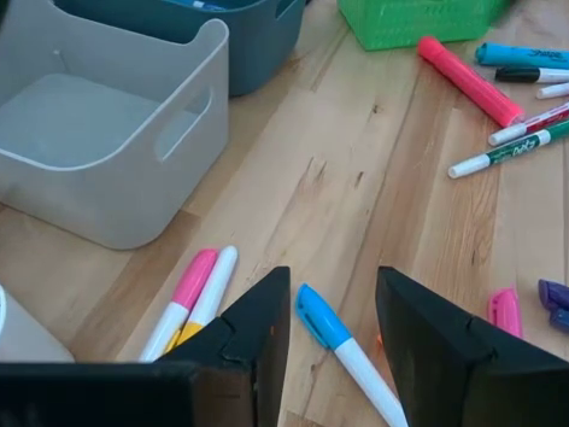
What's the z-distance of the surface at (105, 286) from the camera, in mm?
228 mm.
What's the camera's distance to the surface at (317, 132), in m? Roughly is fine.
0.30 m.
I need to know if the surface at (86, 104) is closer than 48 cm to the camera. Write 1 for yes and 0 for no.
1
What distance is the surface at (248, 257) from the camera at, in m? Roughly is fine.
0.24 m.
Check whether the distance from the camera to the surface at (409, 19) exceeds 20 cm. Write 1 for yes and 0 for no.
1
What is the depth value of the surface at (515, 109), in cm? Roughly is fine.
30 cm.
